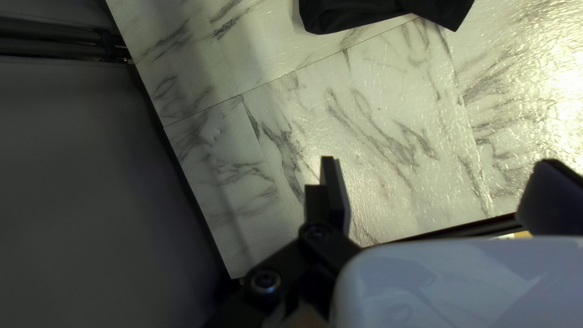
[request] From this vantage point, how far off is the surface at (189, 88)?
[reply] 54.3 centimeters
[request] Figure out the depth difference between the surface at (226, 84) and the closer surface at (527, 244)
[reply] 45.1 centimeters
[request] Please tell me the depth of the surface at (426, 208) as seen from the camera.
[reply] 50.5 centimeters
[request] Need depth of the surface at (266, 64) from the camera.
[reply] 50.4 centimeters
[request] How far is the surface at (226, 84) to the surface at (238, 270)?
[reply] 33.7 centimeters
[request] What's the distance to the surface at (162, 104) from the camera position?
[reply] 56.3 centimeters
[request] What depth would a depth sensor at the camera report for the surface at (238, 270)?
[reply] 61.7 centimeters
